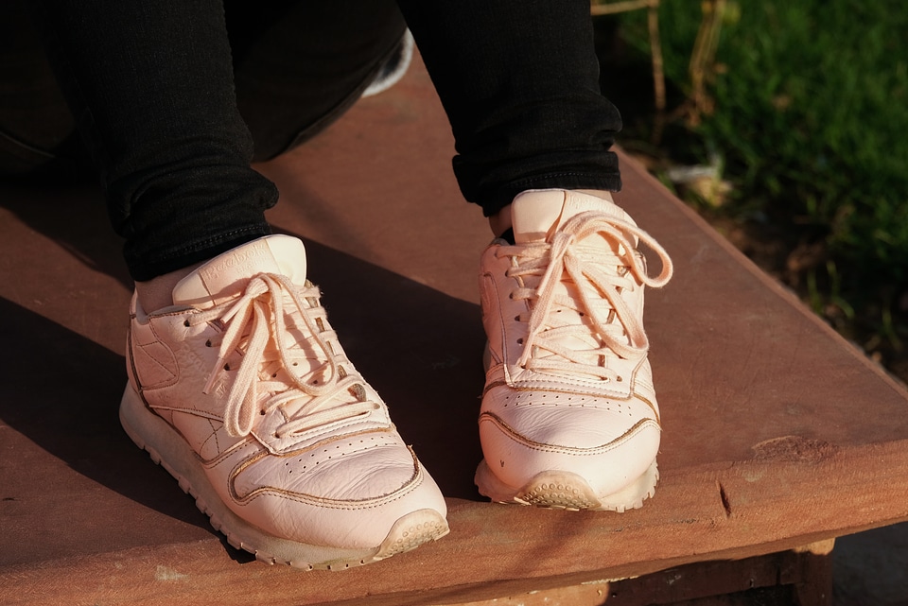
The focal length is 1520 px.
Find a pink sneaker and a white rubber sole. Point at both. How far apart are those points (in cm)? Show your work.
Pink sneaker: at (273, 417), depth ≈ 83.8 cm
White rubber sole: at (245, 532), depth ≈ 83.2 cm
Difference in the image plane ≈ 6.4 cm
Depth difference = 83.8 − 83.2 = 0.6 cm
Distance = √(difference in the image plane² + depth difference²) = √(6.4² + 0.6²) = 6.4 cm
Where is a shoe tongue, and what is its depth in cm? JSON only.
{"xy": [241, 270], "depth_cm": 84.4}
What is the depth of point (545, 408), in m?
0.849
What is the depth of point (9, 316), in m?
1.030
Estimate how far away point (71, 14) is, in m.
0.851
